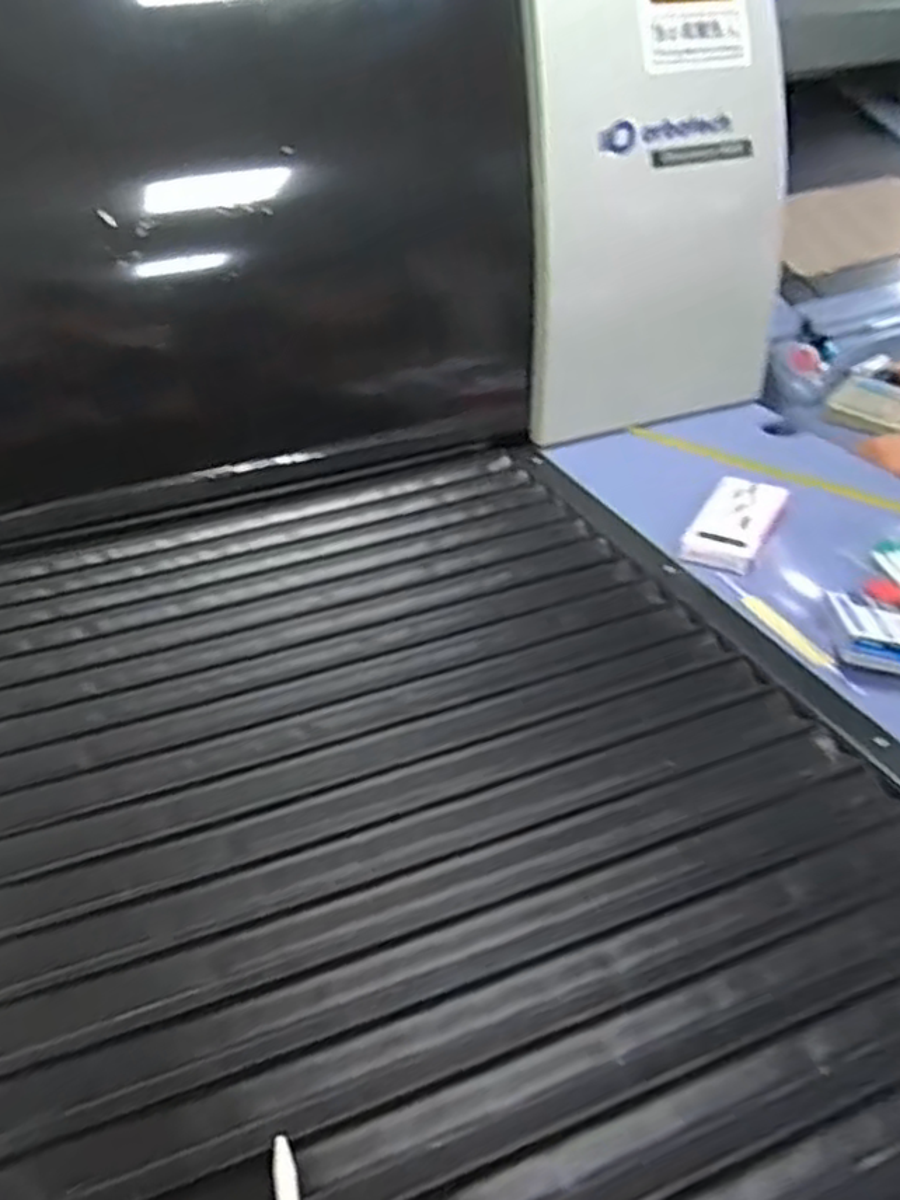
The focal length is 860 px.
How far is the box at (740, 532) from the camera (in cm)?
95.7
